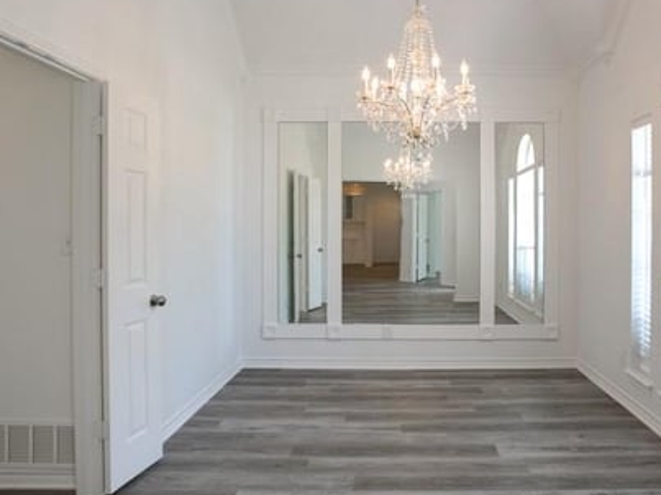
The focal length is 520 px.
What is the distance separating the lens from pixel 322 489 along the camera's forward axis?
3.07 metres

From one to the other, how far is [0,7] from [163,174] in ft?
4.92

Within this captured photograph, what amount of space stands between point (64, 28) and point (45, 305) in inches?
60.5

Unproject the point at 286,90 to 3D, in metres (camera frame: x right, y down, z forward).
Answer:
(-0.44, -1.62, 5.44)

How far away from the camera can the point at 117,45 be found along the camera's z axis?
3.08 meters

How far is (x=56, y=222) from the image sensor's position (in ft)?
10.6

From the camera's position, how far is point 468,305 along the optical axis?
5.42 m

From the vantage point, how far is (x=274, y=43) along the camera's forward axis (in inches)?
205

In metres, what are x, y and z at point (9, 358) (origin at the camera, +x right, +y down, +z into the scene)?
(-1.82, 0.63, 3.29)

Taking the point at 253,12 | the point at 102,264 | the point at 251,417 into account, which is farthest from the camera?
the point at 253,12

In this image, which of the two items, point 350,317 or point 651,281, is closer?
point 651,281

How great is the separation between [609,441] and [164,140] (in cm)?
369

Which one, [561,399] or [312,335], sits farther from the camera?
[312,335]

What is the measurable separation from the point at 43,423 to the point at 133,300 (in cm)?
84

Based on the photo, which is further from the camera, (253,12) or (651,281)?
(253,12)

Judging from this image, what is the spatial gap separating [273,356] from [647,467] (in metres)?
3.55

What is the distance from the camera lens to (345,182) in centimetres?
553

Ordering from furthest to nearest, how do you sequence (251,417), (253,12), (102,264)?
(253,12)
(251,417)
(102,264)

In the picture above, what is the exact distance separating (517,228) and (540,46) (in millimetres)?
1842

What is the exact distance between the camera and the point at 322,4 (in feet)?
15.8

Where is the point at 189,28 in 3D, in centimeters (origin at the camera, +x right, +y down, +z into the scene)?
(-106, -168, 409)

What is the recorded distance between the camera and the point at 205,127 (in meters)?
4.50

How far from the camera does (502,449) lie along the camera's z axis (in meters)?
3.43
